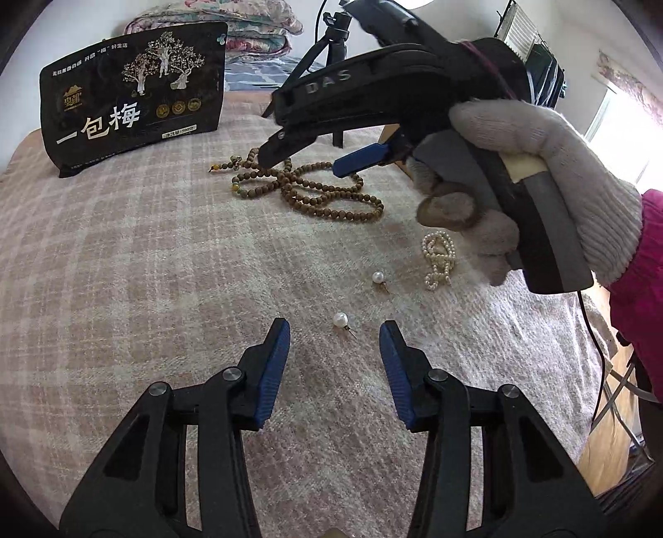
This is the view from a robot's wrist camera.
Tell me the distance from the camera to the point at (182, 385).
That's 10.3 centimeters.
Is the point at (474, 205) located more distant from the camera compared to the point at (148, 265)?
No
Where along the depth axis is the point at (381, 107), counting from the camera?
Maybe 11.1 centimeters.
Looking at this photo, is the point at (488, 80) or the point at (504, 273) farther from where the picture was taken?
The point at (504, 273) is further away.
What depth does the camera see the point at (426, 162) at?
Close to 13.2 centimeters.
